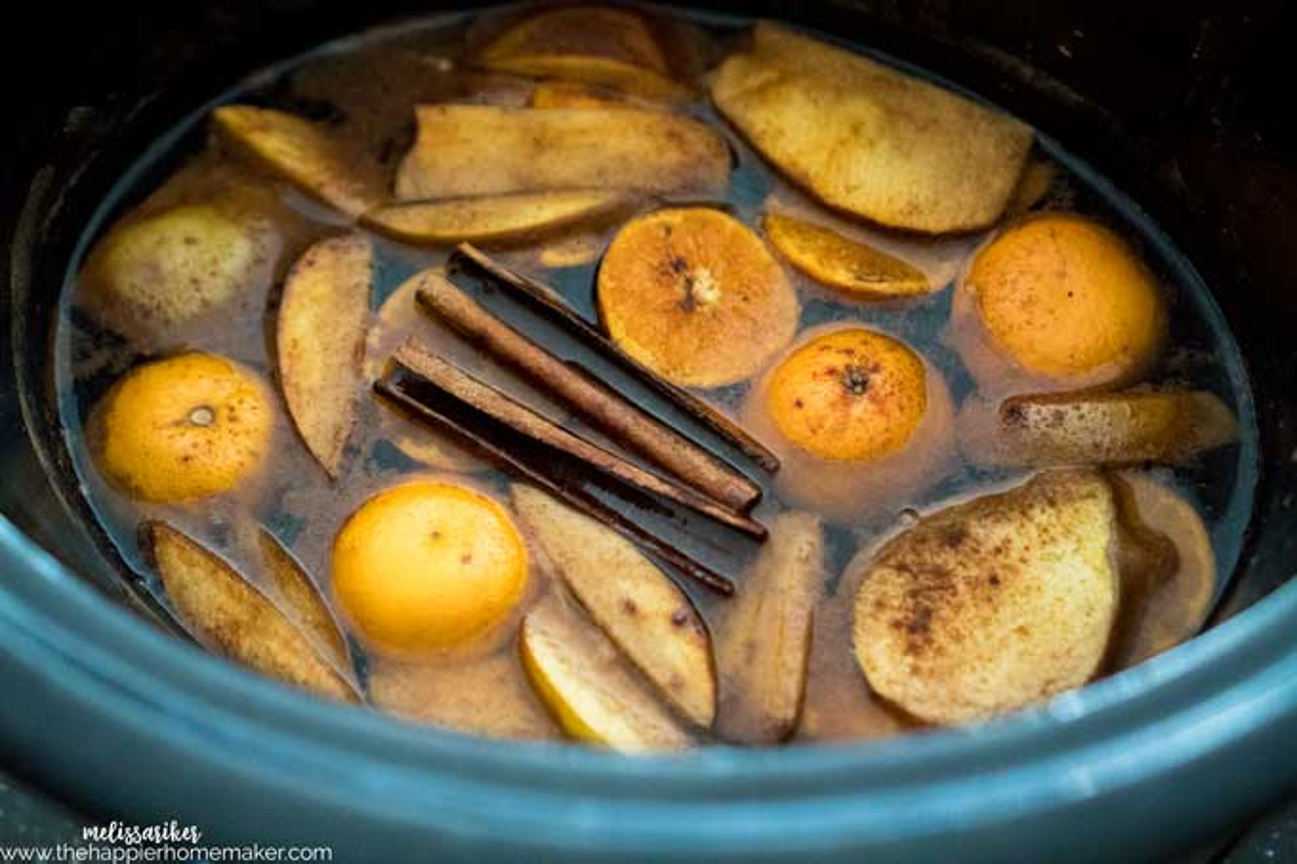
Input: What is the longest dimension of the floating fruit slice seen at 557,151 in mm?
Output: 70 millimeters
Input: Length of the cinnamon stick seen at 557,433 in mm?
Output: 79 millimeters
